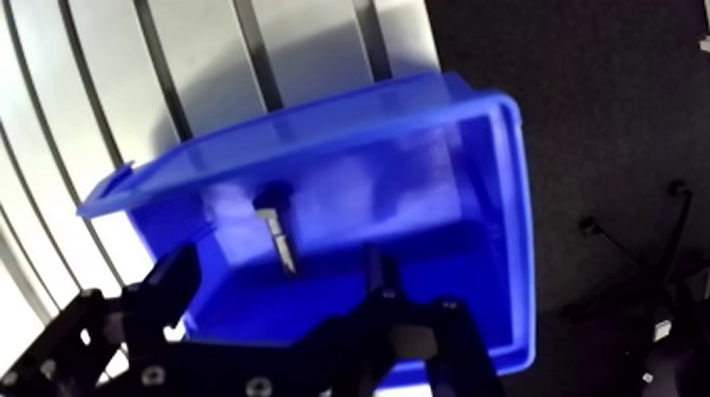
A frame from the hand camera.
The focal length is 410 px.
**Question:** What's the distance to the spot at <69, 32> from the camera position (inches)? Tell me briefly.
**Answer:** About 6.5 in.

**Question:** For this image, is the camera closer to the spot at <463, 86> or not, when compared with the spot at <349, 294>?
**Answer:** Yes

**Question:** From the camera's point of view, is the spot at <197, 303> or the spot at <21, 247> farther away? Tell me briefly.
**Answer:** Probably the spot at <21, 247>.

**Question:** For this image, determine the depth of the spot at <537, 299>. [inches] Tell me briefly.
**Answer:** Around 52.3 in.

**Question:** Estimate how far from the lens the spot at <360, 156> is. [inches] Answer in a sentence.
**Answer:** That's 7.2 in.

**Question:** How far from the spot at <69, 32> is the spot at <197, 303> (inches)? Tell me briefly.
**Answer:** About 6.6 in apart.

